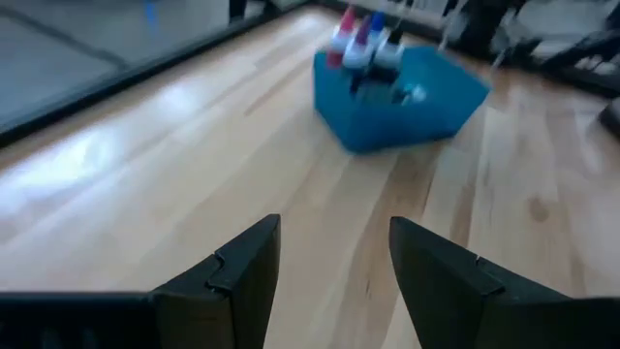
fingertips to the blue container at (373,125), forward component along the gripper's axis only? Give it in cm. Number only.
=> 22.1
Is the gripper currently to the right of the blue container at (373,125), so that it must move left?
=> No
